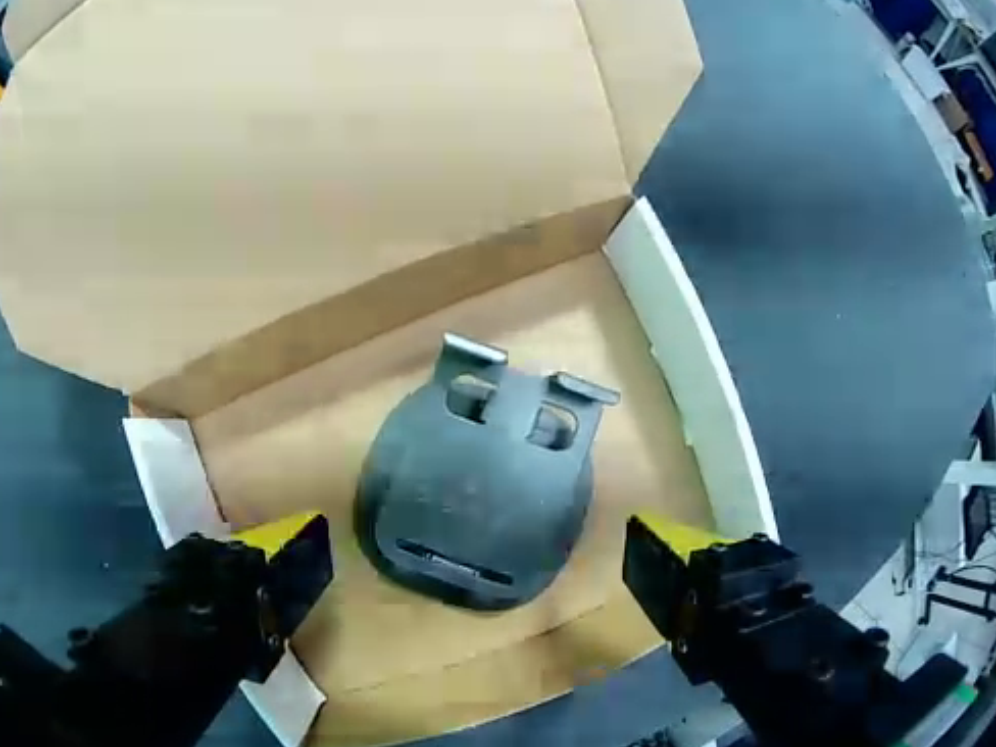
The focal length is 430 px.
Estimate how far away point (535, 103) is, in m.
0.103
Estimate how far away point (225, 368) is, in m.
0.128
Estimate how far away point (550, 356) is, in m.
0.158
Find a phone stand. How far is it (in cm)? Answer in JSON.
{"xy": [472, 501], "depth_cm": 13.2}
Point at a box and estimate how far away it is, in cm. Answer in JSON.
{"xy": [690, 366], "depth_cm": 13.4}
